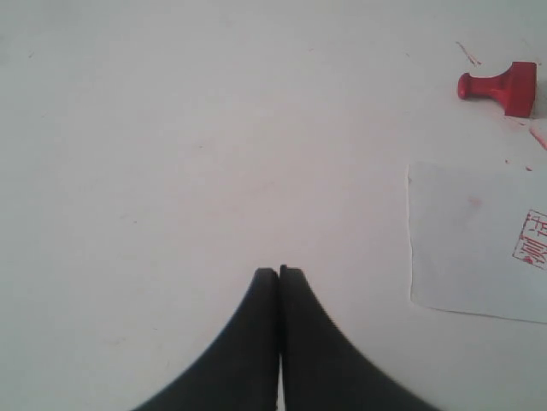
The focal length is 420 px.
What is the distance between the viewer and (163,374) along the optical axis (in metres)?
0.206

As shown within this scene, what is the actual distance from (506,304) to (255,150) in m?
0.184

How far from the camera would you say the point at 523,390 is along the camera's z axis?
0.636ft

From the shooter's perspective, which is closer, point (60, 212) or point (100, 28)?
point (60, 212)

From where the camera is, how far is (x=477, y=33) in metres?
0.399

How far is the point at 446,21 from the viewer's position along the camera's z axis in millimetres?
420

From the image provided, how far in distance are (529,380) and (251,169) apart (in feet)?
0.643

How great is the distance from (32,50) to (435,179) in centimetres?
40.0

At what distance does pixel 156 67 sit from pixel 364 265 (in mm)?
271

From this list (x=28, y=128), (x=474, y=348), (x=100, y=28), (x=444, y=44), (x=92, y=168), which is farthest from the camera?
(x=100, y=28)

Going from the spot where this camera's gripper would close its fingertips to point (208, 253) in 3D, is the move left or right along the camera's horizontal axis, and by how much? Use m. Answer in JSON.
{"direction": "left", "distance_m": 0.040}

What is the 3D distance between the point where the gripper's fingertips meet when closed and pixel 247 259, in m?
0.130

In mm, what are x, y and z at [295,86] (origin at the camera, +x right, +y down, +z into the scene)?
(20, -85, 362)

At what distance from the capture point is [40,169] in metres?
0.308

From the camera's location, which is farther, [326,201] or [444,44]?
[444,44]

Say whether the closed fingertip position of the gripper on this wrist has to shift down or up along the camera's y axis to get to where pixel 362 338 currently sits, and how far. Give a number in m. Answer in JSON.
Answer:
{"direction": "down", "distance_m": 0.045}

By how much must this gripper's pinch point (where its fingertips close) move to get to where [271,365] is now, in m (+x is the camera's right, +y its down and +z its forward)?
(-0.002, -0.001, -0.045)

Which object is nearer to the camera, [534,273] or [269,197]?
[534,273]

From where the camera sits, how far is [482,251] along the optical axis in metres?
0.244

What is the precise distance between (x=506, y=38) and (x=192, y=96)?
0.289 metres

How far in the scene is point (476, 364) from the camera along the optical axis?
203 millimetres

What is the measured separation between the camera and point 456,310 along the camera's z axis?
22.1cm

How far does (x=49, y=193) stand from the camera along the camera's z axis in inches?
11.46

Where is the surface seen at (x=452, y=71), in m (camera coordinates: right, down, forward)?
(0.153, -0.097, 0.361)

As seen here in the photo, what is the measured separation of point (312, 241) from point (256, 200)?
1.91 inches

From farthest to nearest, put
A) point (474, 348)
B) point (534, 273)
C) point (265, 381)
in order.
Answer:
point (534, 273), point (474, 348), point (265, 381)

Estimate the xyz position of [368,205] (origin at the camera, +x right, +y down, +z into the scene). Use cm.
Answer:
(6.2, 1.2, 27.1)
